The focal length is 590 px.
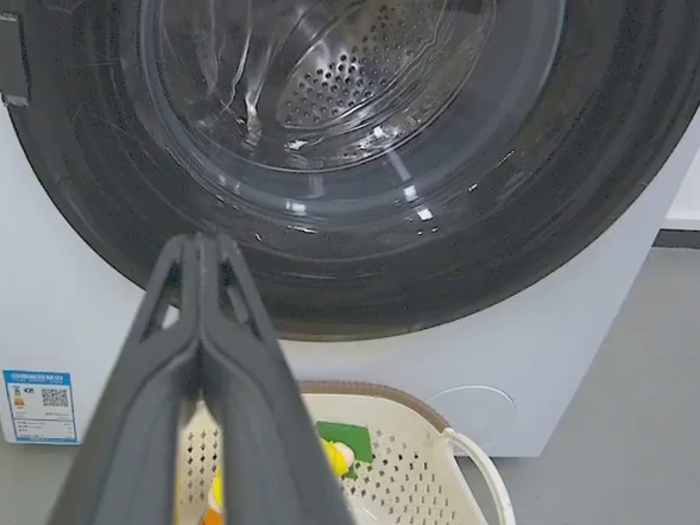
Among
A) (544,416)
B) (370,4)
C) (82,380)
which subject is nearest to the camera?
(370,4)

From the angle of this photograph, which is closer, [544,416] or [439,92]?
[439,92]

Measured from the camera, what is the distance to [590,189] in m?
0.494

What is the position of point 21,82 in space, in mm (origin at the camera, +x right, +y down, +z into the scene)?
(-217, -120, 348)

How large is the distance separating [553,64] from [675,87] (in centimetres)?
8.1

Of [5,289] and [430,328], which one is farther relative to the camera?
[430,328]

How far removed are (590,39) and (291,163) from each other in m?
0.242

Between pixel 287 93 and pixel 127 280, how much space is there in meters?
0.218

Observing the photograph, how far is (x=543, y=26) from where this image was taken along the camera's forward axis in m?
0.462

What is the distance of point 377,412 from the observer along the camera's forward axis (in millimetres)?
608

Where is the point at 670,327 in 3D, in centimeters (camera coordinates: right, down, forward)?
(49.7, 10.0, 105.9)

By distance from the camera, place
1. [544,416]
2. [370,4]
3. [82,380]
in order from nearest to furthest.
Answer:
[370,4] → [82,380] → [544,416]

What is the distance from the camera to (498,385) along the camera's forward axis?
654mm

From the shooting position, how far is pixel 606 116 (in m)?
0.472

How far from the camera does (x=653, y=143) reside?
471 mm

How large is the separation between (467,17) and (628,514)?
0.580 meters

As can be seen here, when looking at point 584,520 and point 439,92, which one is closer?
point 439,92

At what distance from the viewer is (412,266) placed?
0.518 m

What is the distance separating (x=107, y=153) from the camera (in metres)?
0.409

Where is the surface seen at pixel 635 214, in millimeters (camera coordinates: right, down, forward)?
(237, -42, 558)

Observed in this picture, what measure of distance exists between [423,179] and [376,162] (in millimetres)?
44

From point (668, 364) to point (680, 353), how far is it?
0.145ft

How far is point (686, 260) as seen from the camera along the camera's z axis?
1243mm
